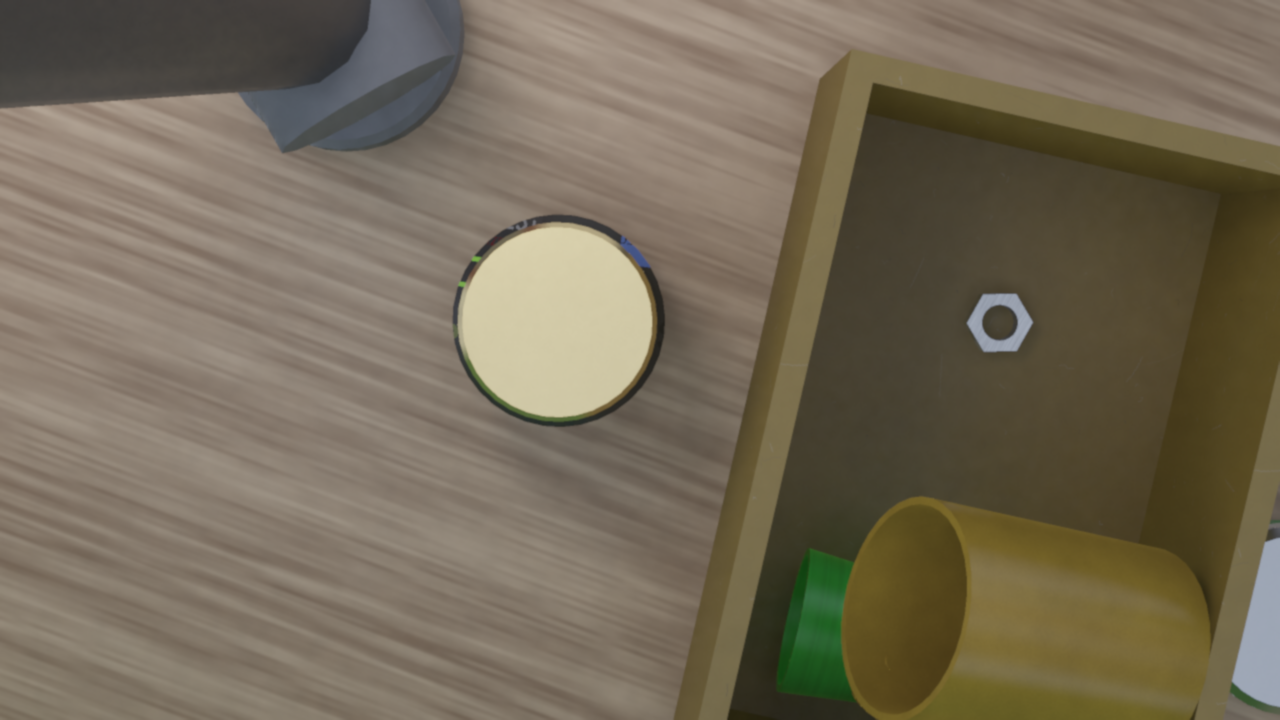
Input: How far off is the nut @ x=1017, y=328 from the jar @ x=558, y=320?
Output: Just about 0.230 m.
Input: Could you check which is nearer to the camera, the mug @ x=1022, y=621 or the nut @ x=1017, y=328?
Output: The nearer one is the mug.
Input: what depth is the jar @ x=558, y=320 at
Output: I'd estimate 1.015 m.
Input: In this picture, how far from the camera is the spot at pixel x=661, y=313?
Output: Depth: 1.034 m.
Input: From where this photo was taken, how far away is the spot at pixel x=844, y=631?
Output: It's roughly 0.998 m from the lens.
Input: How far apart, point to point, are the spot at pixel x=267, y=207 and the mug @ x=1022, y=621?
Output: It's about 0.408 m.
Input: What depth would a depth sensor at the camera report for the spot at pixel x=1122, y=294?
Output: Maybe 1.136 m.
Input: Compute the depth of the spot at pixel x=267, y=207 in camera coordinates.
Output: Depth: 1.137 m.
